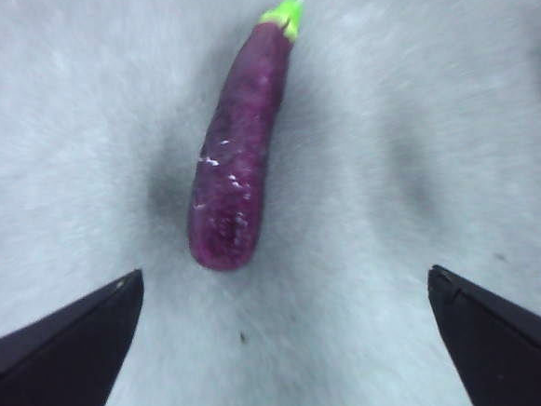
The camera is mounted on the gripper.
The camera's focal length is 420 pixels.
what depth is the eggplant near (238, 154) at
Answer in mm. It's 220 millimetres away.
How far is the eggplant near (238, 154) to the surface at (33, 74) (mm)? Around 163 millimetres, point to point.
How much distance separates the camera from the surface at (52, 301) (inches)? Estimated at 10 inches.
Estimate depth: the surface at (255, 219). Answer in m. It's roughly 0.22 metres from the lens.
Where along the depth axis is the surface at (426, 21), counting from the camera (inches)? It's 11 inches away.
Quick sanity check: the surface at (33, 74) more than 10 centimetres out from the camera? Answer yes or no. yes
